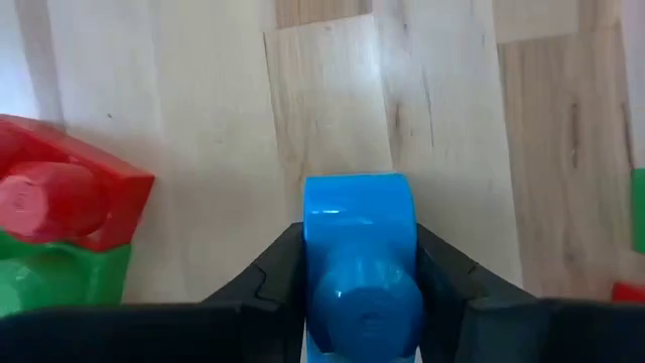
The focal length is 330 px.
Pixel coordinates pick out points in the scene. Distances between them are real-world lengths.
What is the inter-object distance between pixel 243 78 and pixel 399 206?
0.272ft

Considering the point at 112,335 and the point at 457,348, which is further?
the point at 457,348

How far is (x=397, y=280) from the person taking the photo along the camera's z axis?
0.072 meters

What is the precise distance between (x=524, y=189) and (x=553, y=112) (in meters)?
0.031

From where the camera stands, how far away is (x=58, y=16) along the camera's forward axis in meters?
0.136

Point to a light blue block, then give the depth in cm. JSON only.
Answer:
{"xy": [360, 256], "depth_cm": 7.7}

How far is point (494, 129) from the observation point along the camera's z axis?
124mm

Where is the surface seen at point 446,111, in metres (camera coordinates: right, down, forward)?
(0.047, -0.028, 0.125)

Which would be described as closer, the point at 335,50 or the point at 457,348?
the point at 457,348

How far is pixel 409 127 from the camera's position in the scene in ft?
0.414

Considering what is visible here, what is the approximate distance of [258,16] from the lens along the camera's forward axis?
12.9 centimetres

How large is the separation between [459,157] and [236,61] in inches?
3.77

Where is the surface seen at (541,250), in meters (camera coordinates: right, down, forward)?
(0.083, 0.025, 0.124)

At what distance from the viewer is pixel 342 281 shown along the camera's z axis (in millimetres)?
72

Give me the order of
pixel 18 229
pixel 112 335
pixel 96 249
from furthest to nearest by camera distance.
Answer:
pixel 96 249, pixel 18 229, pixel 112 335

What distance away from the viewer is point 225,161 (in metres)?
0.133

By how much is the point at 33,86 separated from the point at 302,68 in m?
0.116

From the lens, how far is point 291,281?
71mm
